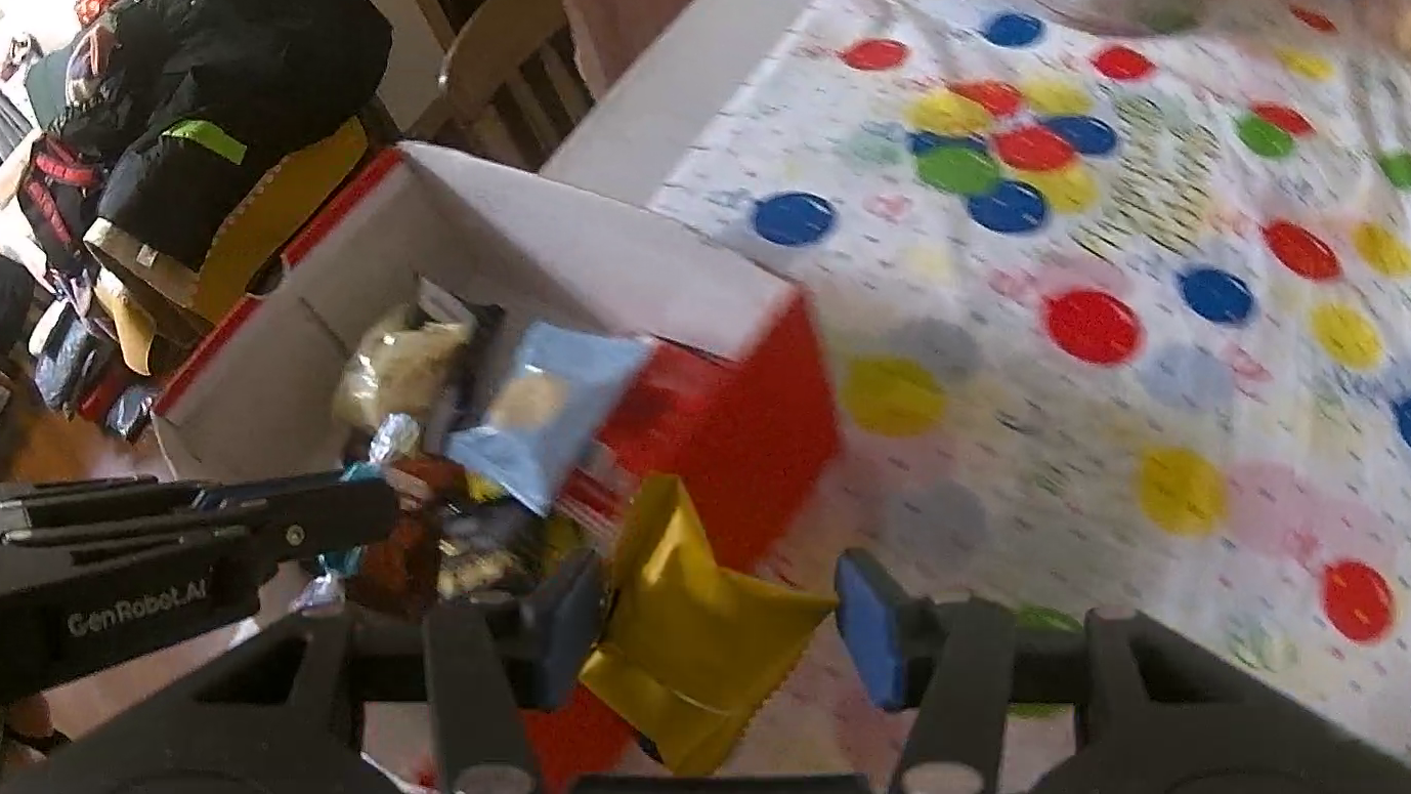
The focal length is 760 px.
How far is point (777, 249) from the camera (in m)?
0.416
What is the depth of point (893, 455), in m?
0.329
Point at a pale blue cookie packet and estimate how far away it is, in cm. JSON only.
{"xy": [564, 380], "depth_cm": 31.8}
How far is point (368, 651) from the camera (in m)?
0.084
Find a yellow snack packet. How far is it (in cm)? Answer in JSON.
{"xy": [695, 644], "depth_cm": 13.6}
